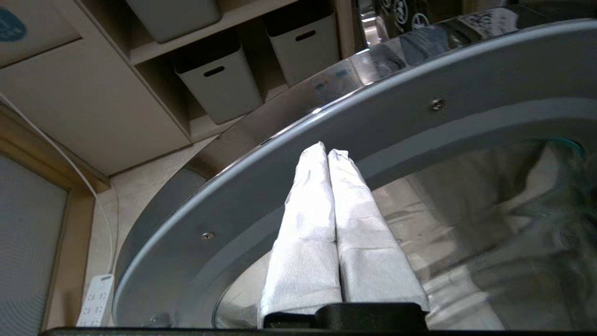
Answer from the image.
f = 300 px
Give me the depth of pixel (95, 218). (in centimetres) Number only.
119

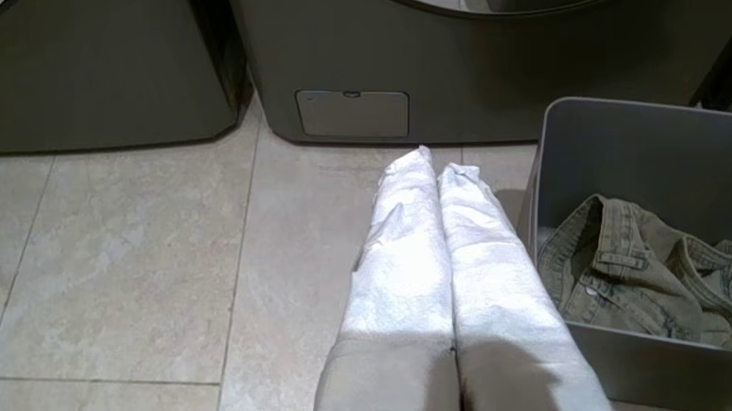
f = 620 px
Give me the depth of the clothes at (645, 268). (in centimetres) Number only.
74

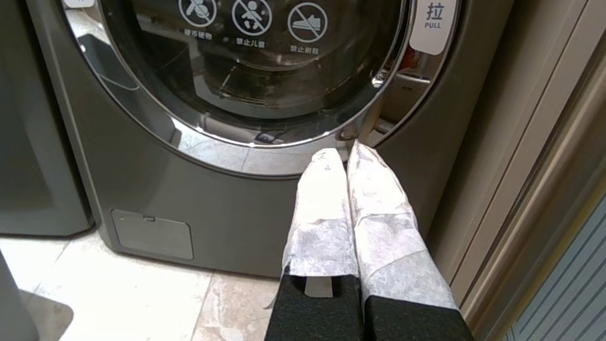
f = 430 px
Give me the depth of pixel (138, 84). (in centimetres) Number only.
66

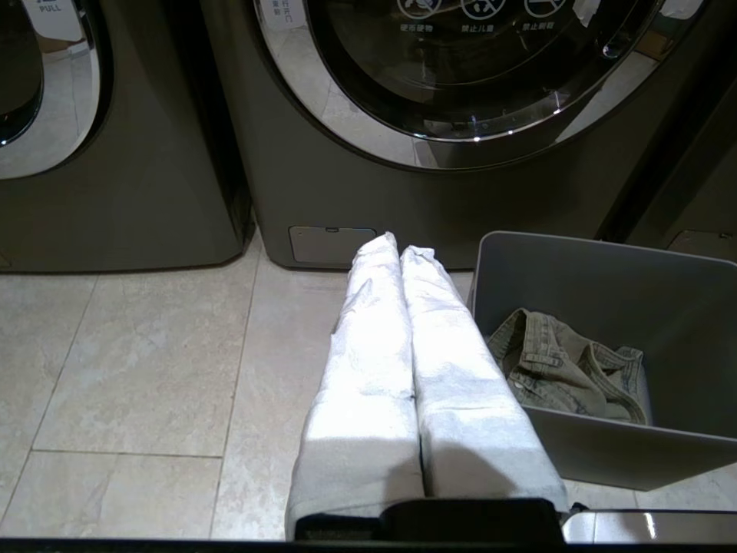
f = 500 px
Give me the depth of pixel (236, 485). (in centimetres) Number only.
79

